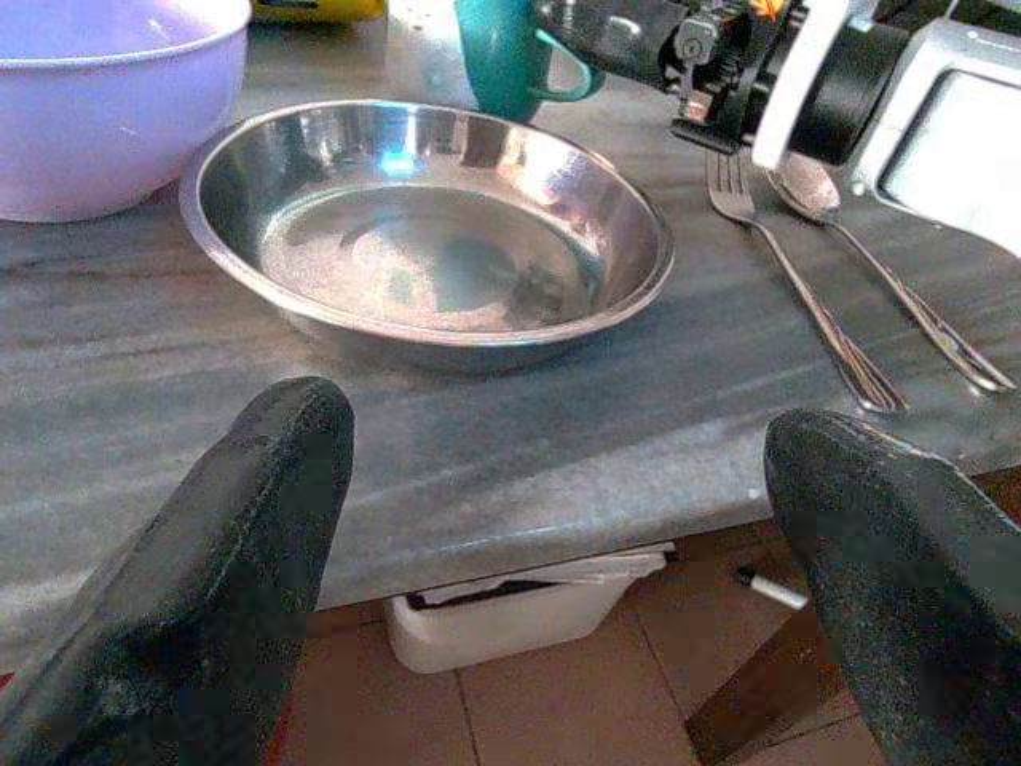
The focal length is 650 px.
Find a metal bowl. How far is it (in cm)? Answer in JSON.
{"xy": [434, 235], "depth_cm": 24.6}
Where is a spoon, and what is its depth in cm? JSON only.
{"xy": [803, 182], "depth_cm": 33.5}
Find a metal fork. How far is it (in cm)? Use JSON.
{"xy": [731, 200], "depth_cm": 31.6}
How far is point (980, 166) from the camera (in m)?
0.201
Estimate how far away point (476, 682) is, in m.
0.828
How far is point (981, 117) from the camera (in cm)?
19.5
